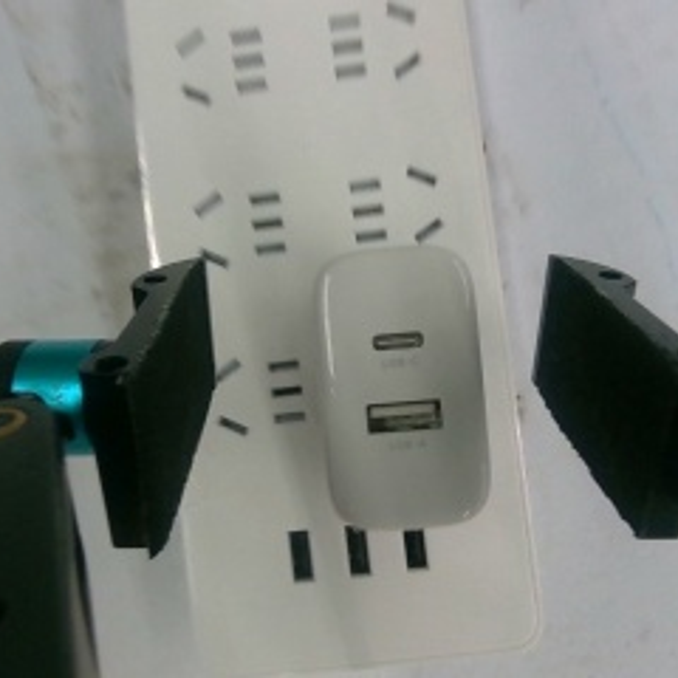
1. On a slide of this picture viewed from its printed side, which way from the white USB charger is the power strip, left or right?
Left.
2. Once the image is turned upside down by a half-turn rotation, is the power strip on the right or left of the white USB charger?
Right.
